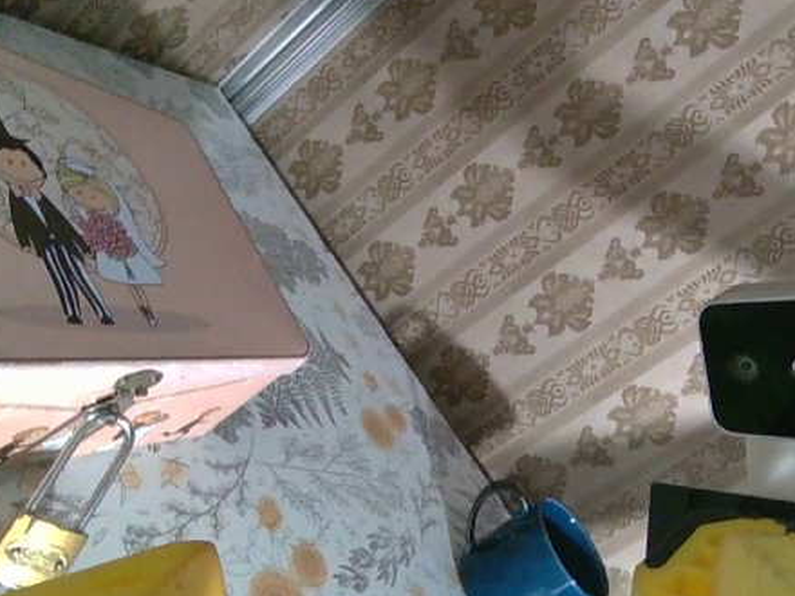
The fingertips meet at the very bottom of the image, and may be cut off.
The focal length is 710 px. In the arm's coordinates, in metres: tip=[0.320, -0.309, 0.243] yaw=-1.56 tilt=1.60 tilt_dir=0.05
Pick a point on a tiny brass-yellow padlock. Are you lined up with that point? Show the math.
Tiny brass-yellow padlock: at (35, 544)
Where the gripper would land if lowered straight down: below the picture
Gap right in the picture ≈ -0.022 m
Gap up in the picture ≈ 0.138 m
Picture right, in the arm's axes = (cos(yaw), sin(yaw)) = (cos(-1.56), sin(-1.56)) = (0.011, -1.000)
Picture up, in the arm's axes = (-sin(yaw), cos(yaw)) = (1.000, 0.011)
Move = gap right * picture right + gap up * picture up = -0.022 * (0.011, -1.000) + 0.138 * (1.000, 0.011) = (0.138, 0.024) m
Goal = tip + move = (0.320, -0.309) + (0.138, 0.024) = (0.458, -0.285) m
Distance to move = sqrt(0.138^2 + 0.024^2) = 0.140 m
Lined up (within 0.02 m)? 0.140 >= 0.02, so no
